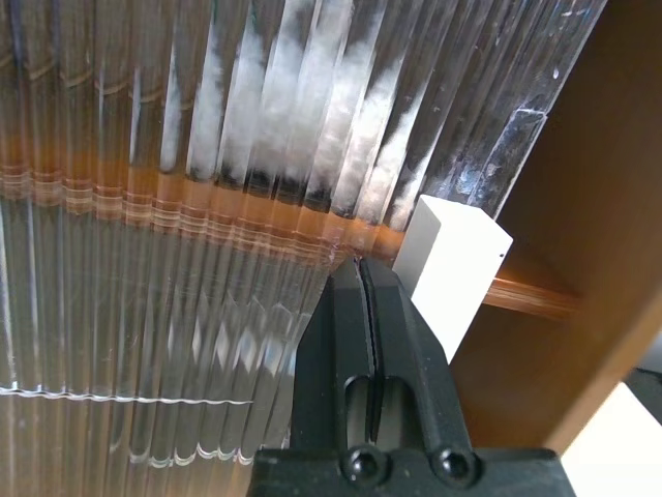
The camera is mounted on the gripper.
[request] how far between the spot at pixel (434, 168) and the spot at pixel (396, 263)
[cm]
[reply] Straight line: 2.7 cm.
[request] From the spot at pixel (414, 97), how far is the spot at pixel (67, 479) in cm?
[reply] Around 18.7 cm.
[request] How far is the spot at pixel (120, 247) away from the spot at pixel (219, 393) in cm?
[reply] Roughly 6.3 cm in a straight line.
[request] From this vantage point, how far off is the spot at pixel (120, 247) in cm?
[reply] Somewhere near 11.5 cm.
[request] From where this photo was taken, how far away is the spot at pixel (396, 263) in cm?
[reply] I'd estimate 10.4 cm.
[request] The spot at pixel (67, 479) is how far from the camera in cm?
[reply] Somewhere near 15.9 cm.
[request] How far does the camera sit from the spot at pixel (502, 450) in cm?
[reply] About 6.2 cm from the camera.
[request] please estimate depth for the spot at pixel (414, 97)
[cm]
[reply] It's about 10.2 cm away.
